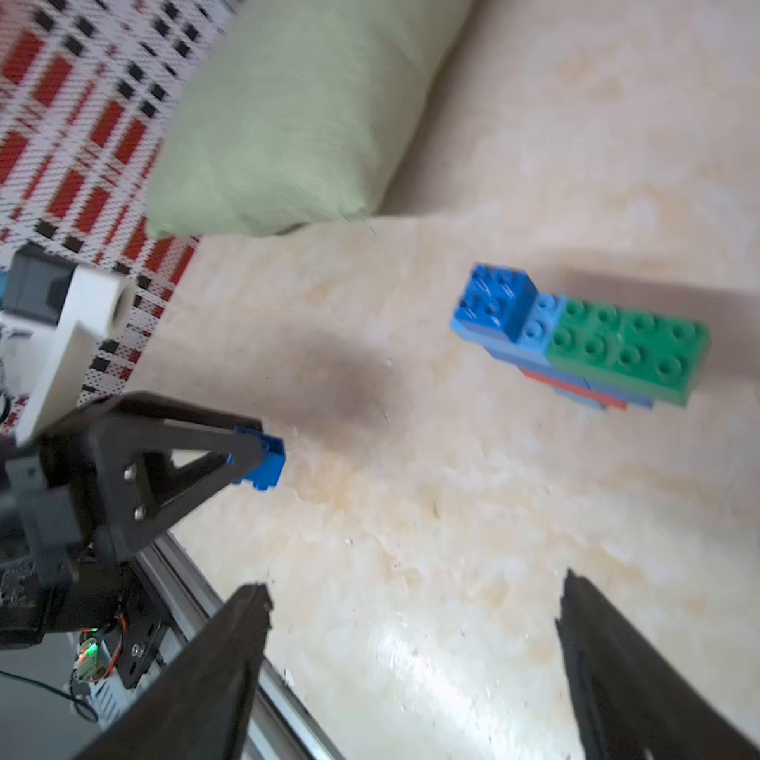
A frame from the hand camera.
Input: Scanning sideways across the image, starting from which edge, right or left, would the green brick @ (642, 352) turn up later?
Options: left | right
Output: left
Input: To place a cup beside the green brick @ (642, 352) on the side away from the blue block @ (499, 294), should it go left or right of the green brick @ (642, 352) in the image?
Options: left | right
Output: right
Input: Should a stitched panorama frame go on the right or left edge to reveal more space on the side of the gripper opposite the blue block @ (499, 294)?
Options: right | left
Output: left
